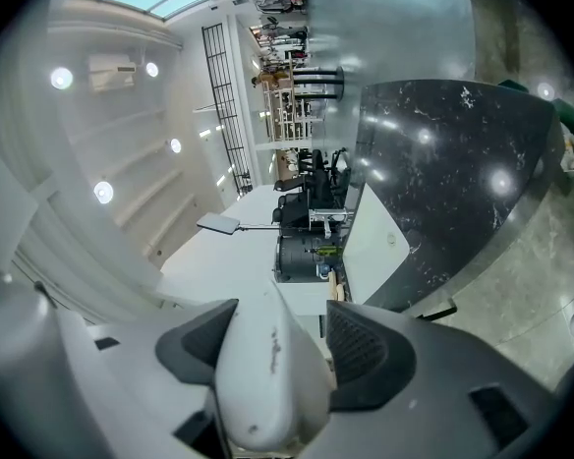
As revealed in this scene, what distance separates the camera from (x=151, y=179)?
4.121m

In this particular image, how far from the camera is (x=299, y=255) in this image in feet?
5.859

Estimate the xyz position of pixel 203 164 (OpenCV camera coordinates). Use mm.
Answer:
(-3480, -2750, 5453)

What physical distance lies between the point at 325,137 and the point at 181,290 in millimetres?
3930

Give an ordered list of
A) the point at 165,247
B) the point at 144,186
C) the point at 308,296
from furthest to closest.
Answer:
the point at 165,247
the point at 144,186
the point at 308,296

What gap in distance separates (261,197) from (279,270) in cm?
284.8

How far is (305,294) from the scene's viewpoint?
1327 mm

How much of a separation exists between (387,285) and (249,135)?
625.2 centimetres

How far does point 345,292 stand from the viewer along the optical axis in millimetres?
675

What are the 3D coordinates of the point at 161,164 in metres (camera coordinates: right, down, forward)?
(-4.813, -2.526, 4.396)

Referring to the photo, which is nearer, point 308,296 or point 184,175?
point 308,296

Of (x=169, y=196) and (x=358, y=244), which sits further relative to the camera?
(x=169, y=196)

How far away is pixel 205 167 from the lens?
555.8 centimetres

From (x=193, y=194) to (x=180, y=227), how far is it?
1710mm

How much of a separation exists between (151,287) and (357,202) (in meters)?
2.154

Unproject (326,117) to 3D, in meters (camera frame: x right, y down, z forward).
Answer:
(0.898, -2.469, 2.785)

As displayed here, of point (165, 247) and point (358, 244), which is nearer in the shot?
point (358, 244)

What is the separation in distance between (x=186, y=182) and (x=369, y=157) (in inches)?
295.30

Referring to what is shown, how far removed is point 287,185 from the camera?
97.45 inches

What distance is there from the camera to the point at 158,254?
4.614 m

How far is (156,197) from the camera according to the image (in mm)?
4494

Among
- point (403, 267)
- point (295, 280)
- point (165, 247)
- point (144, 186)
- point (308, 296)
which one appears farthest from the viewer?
point (165, 247)

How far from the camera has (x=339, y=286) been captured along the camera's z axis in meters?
0.711
